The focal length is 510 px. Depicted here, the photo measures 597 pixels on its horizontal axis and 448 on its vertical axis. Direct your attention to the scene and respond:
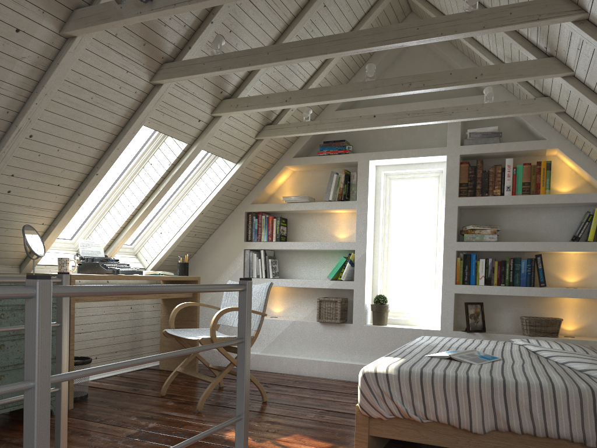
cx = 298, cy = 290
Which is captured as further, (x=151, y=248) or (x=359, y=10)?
(x=151, y=248)

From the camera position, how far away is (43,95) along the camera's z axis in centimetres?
241

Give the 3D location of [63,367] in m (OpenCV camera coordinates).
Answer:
(-0.90, 0.30, 1.97)

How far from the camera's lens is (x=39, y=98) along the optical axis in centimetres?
241

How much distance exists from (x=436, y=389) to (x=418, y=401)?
0.09 meters

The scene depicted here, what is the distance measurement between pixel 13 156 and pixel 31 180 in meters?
0.22

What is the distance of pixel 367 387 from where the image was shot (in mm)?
2202

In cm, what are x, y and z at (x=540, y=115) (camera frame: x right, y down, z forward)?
(169, -122, 358)

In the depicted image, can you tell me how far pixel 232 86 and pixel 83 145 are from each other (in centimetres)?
101

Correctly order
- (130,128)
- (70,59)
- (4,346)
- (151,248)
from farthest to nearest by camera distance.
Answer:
(151,248) → (130,128) → (4,346) → (70,59)

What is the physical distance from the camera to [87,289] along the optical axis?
1038mm

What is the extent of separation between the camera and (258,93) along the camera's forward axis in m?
3.52

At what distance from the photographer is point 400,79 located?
286cm

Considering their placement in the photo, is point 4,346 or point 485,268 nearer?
point 4,346

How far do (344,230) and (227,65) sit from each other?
6.72 feet

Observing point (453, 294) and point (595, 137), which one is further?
point (453, 294)

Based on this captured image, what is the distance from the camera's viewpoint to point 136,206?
11.9 ft

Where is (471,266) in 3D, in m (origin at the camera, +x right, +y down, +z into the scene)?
(1.30, -0.18, 3.84)

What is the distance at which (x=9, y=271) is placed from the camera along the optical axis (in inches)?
128

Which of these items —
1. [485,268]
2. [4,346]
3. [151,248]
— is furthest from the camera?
[151,248]

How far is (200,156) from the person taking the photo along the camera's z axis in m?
4.10

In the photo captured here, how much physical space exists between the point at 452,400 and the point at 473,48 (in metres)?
2.44

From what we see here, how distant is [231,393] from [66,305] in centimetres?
179
